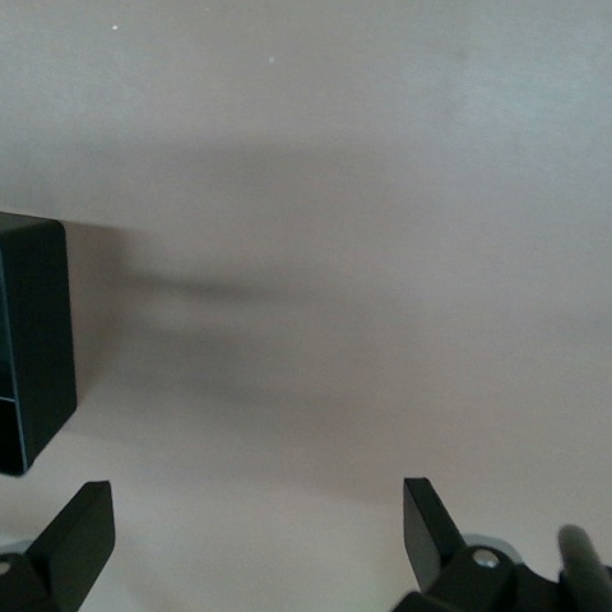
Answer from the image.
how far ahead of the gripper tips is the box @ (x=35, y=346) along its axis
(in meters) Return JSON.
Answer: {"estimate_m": 0.28}
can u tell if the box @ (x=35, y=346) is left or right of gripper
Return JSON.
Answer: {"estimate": "left"}
